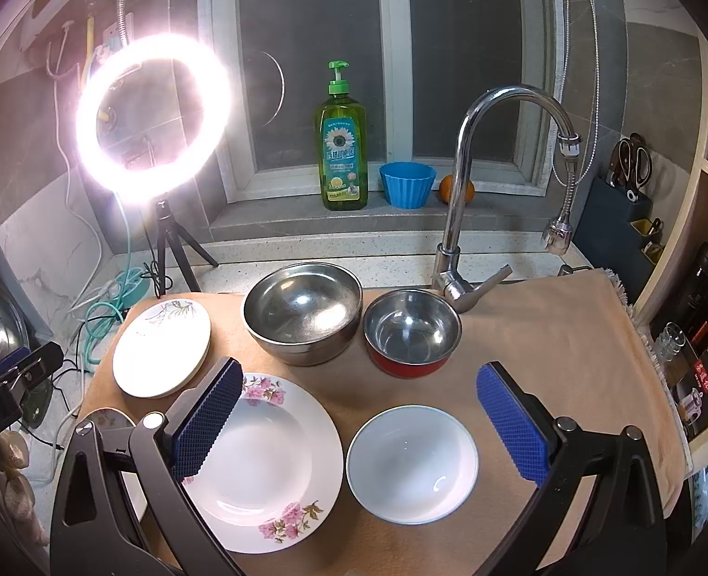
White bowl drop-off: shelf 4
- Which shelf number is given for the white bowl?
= The white bowl should go on shelf 4.
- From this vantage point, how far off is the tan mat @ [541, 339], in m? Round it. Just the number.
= 0.34
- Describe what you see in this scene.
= Several plates and bowls are laid out on a brown cloth beside a kitchen tap, with a window behind. A lit ring light stands on a small tripod to the left, and a pump bottle sits on the windowsill. Two dark gripper arms with blue pads reach in from the bottom of the view.
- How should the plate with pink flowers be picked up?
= Grip it gently by the rim and keep it level, since it looks breakable.
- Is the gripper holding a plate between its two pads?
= No, nothing is clamped between the pads.
